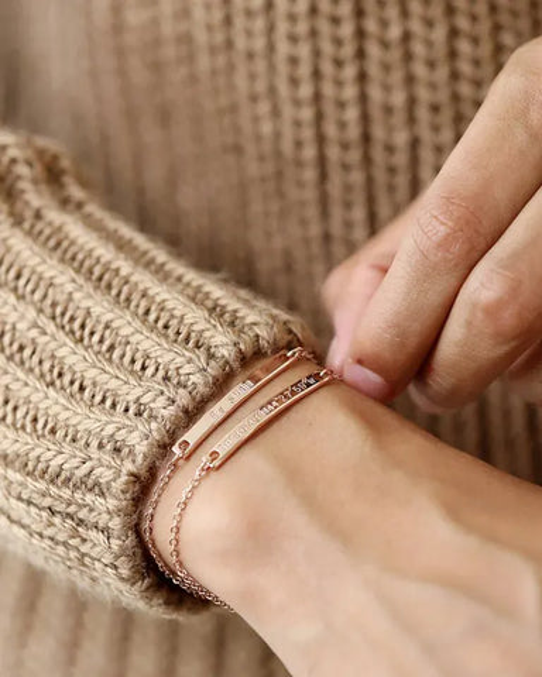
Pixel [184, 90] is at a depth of 35.7cm.
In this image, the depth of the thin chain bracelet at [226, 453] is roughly 27.2cm.
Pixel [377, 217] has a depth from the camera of 35.1cm.
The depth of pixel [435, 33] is 32.8cm.
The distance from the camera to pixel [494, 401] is 34.9cm.
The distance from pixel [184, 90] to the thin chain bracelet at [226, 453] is 12.4cm.
